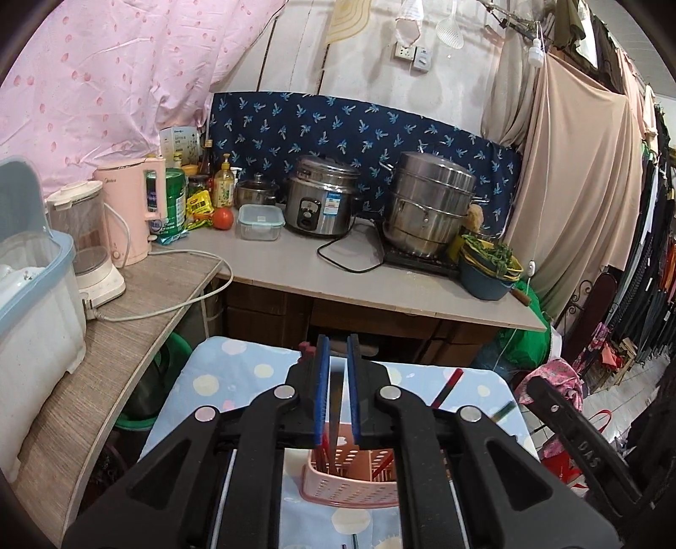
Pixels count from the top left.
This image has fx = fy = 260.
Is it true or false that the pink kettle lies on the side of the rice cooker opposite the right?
true
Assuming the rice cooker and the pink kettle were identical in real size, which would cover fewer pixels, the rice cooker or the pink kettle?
the rice cooker
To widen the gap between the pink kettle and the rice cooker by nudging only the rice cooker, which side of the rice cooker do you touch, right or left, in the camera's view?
left
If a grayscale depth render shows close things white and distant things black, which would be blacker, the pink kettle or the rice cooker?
the rice cooker
